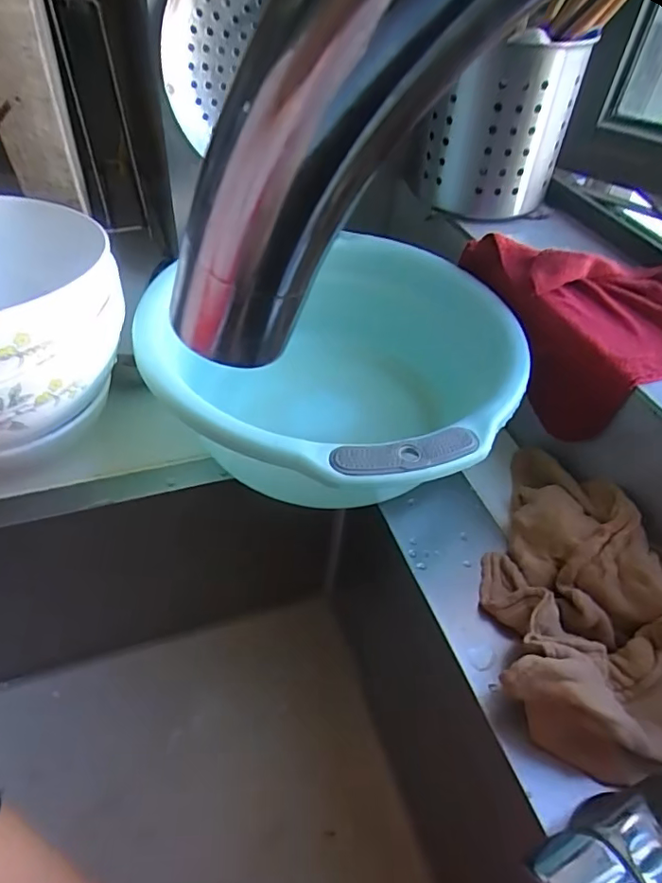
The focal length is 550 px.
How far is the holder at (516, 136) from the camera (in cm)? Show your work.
Edges: (529, 29), (464, 218)
Actual size ≈ 16.8 cm
Size in pixels = sqrt((529 - 464)^2 + (218 - 29)^2) = 200 px
Distance from the camera = focal length * actual size / size in pixels = 550 * 16.8 / 200 = 46.2 cm
